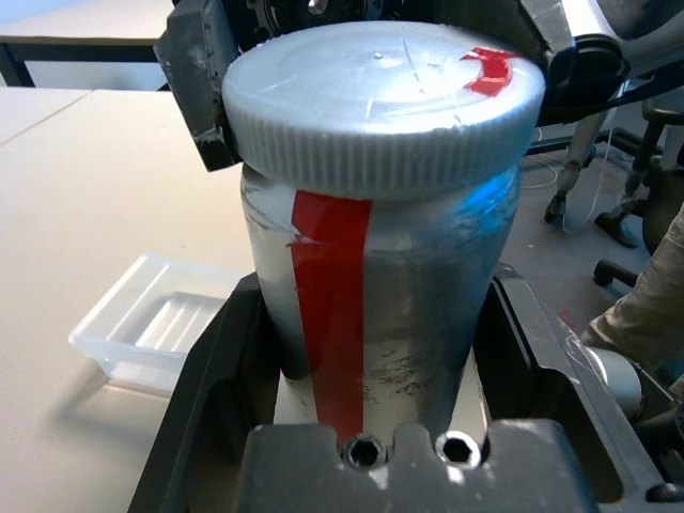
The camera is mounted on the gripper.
The estimated depth of the red strip @ (329, 311) from the camera is 84 millimetres.
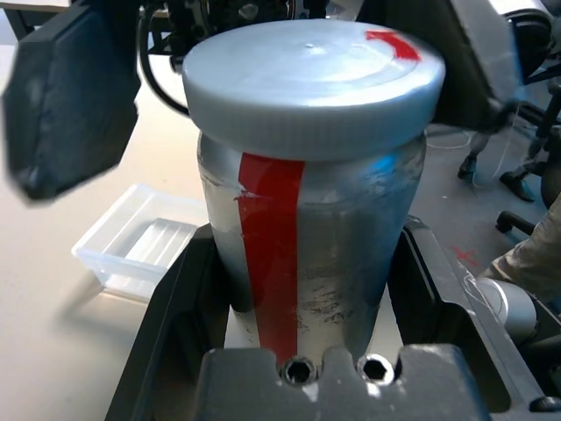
The estimated depth of the capped bottle @ (307, 238) from the camera is 80 millimetres.
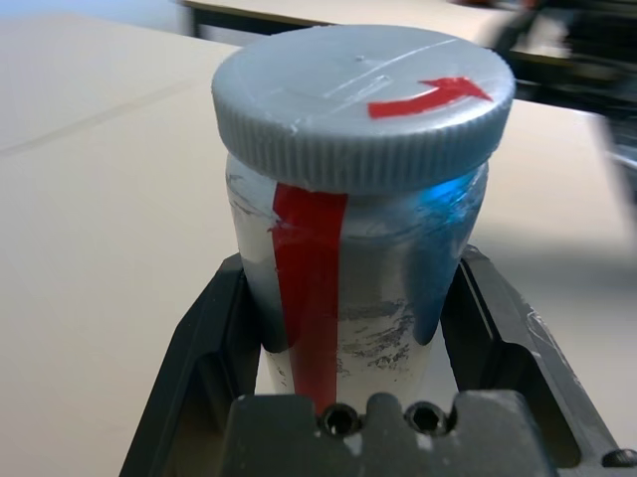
The estimated depth of the silver-grey bottle @ (382, 288) from the camera is 77 millimetres.
